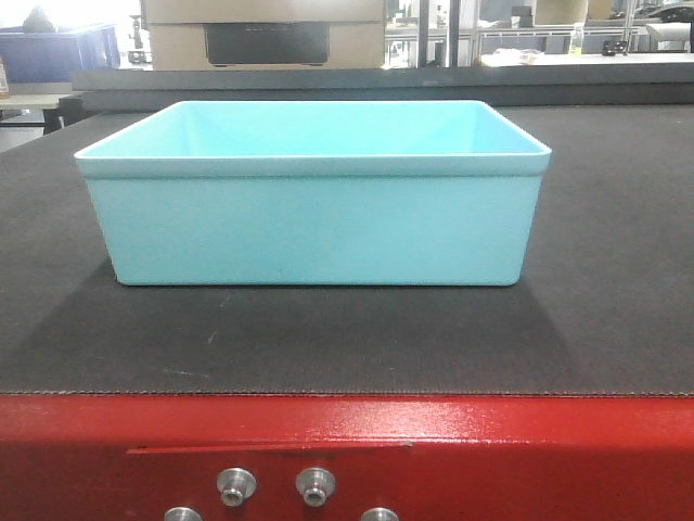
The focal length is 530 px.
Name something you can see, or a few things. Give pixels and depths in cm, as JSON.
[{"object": "blue partition screen", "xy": [27, 55], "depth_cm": 175.2}, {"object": "dark conveyor belt", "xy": [603, 294], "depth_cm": 38.2}, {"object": "beige machine with black panel", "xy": [183, 34], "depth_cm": 109.1}, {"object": "grey conveyor end plate", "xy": [517, 87], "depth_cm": 107.1}]
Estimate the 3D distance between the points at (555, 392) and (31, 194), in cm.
61.3
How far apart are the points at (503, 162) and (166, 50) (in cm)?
96.5
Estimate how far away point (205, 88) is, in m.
1.115
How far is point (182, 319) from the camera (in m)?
0.361
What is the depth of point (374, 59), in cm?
109.4
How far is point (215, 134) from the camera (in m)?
0.579
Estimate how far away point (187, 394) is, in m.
0.291
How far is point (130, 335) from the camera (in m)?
0.344
